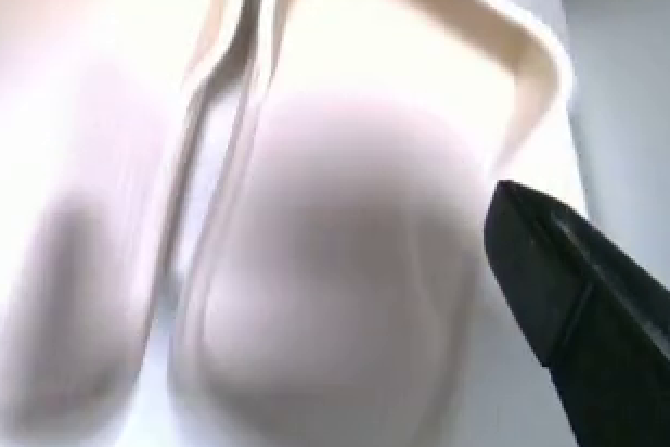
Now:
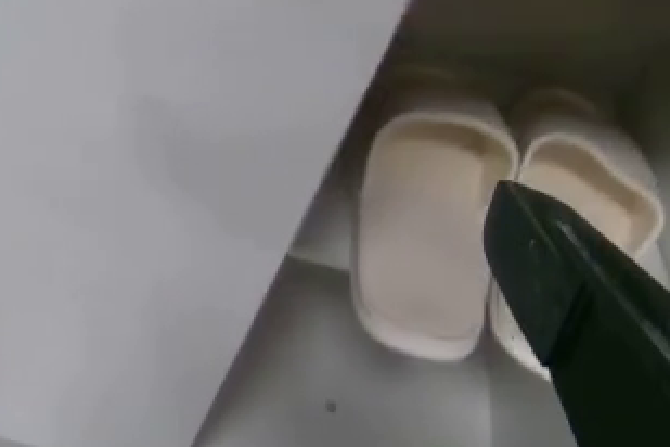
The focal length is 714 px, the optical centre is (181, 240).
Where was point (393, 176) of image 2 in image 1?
[1, 12]
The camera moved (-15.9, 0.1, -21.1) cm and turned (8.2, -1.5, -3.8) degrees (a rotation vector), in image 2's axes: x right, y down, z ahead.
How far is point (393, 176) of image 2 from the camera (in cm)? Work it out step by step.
Same point in image 1: (1, 12)
Lens distortion: small
Without the rotation = (1, 12) rotated by (-8.2, 1.5, 3.8) degrees = (38, 111)
Disparity in x = 38 - 393 = -355 px
Pixels from centre = 38 - 181 = -143 px
Depth = (focal length * move right - pixels from centre * move ahead) / disparity = (714 * (-15.9) - (-143) * (-21.1)) / (-355) = (-11352.6 - 3017.3) / (-355) = -14369.9 / (-355) = 40.5 cm
